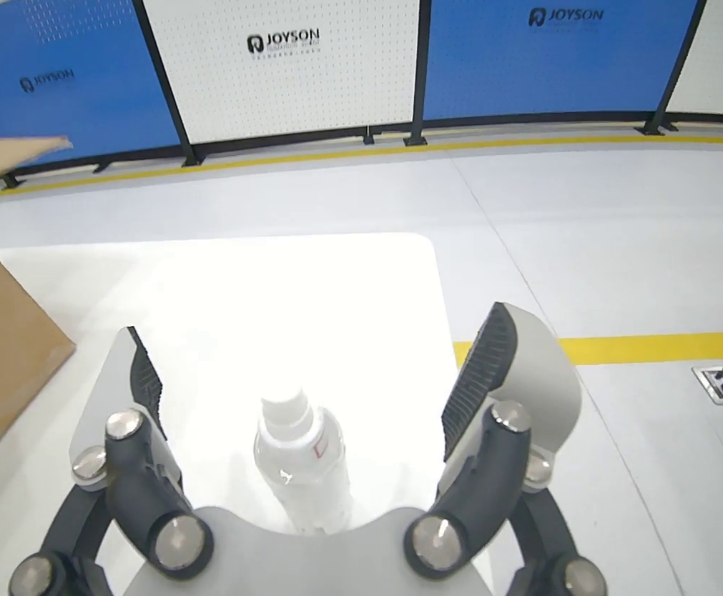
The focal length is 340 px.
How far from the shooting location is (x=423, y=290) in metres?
0.359

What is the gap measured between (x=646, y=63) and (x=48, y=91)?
356.3cm

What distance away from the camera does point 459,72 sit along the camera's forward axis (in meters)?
1.980

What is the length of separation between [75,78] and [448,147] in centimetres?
227.7

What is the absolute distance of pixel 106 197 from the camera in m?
1.882

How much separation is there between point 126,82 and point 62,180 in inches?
33.38

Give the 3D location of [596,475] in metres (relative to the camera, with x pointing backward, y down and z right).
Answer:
(-0.811, 0.401, 0.522)

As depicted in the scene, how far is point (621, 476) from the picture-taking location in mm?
809

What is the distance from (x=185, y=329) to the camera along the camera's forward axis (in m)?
0.332

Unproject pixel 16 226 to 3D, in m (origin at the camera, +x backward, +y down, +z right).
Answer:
(-1.710, -0.398, -1.963)

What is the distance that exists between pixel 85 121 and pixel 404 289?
2680 mm

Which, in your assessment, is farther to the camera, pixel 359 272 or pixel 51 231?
pixel 51 231

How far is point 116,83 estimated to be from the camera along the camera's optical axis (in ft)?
6.089

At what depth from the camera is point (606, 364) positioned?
102.4 centimetres

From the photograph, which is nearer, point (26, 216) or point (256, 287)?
point (256, 287)

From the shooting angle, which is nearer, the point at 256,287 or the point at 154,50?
the point at 256,287

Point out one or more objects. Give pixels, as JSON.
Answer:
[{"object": "white spray bottle", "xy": [303, 451]}]

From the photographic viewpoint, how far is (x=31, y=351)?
0.275 metres
